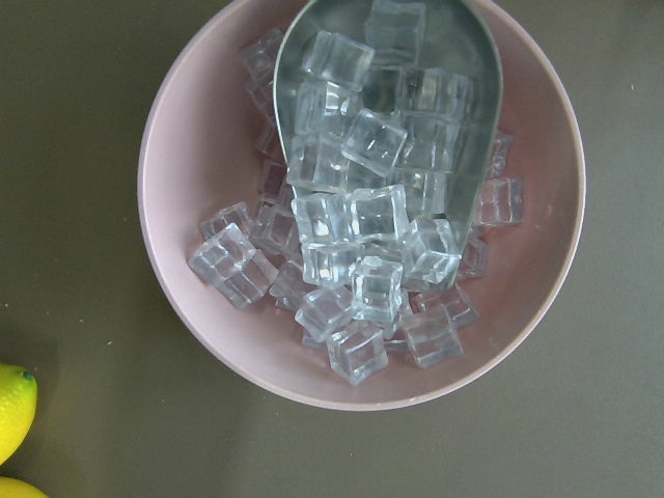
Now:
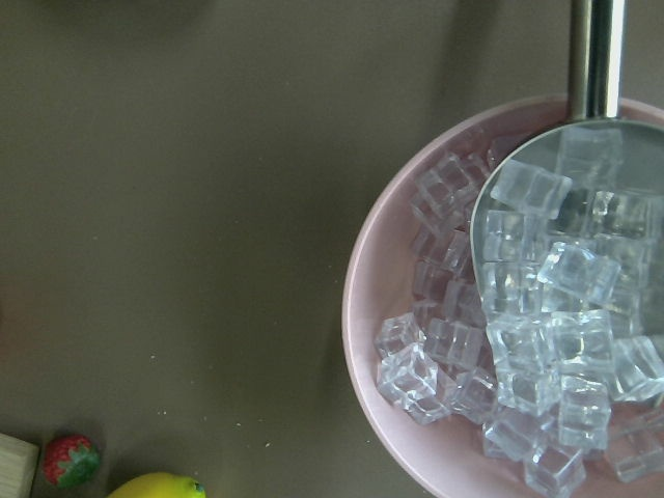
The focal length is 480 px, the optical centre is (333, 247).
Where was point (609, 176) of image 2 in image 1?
[415, 53]
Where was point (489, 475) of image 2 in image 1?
[299, 360]
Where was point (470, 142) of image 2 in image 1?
[290, 15]
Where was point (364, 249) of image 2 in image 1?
[167, 107]
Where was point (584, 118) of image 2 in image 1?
out of view
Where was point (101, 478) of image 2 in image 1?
out of view
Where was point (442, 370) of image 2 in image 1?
[265, 257]
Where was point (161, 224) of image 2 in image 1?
[13, 108]
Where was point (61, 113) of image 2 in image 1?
out of view
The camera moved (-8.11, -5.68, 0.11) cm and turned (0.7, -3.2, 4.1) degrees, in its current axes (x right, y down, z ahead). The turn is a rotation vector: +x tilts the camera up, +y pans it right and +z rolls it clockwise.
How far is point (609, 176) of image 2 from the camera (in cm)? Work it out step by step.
Match in image 1: (415, 53)
Lens distortion: small
Corrected for the turn = (415, 53) rotated by (-0.7, 3.2, -4.1) degrees = (428, 51)
Parallax in x = 428 - 609 = -181 px
Pixels from centre = 428 - 333 = 95 px
Depth = (focal length * move right - pixels from centre * move ahead) / parallax = (480 * (-8.11) - 95 * 0.11) / (-181) = (-3892.8 - 10.45) / (-181) = -3903.25 / (-181) = 21.6 cm
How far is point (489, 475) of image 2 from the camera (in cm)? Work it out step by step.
Match in image 1: (299, 360)
Lens distortion: small
Corrected for the turn = (299, 360) rotated by (-0.7, 3.2, -4.1) degrees = (334, 367)
Parallax in x = 334 - 489 = -155 px
Pixels from centre = 334 - 333 = 1 px
Depth = (focal length * move right - pixels from centre * move ahead) / parallax = (480 * (-8.11) - 1 * 0.11) / (-155) = (-3892.8 - 0.11) / (-155) = -3892.91 / (-155) = 25.1 cm
